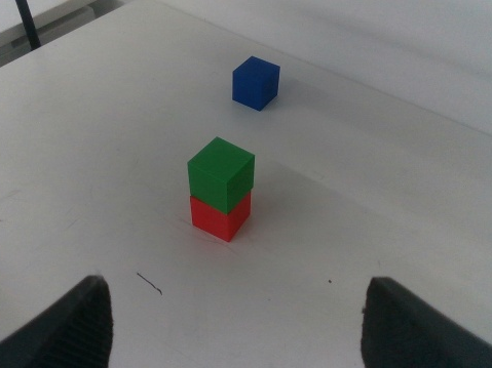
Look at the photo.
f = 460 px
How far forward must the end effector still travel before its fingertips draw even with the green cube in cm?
about 34.1 cm
